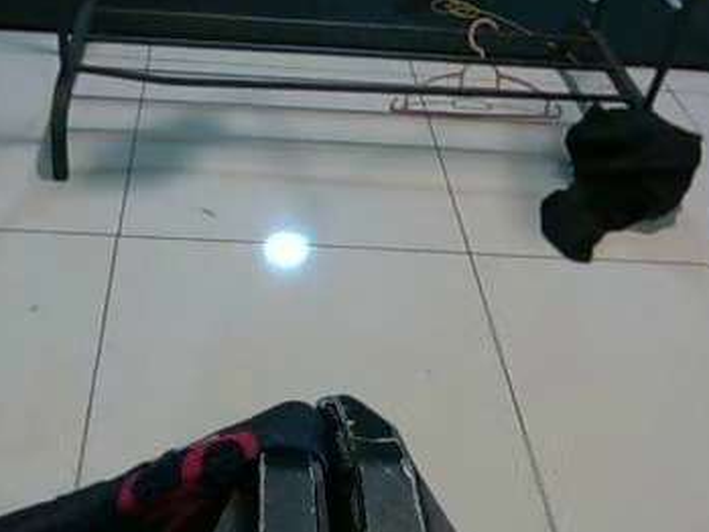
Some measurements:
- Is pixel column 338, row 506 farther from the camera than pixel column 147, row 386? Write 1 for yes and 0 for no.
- 0
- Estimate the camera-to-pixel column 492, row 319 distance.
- 115.8 cm
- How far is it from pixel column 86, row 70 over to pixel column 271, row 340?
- 56.8 cm
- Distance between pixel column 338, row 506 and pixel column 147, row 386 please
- 93.6 cm
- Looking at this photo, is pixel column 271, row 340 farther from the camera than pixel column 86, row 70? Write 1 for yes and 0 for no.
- 0
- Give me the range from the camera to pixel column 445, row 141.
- 146.9 cm
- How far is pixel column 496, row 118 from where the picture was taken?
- 154.4 cm
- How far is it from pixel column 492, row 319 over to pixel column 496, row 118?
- 52.1 cm
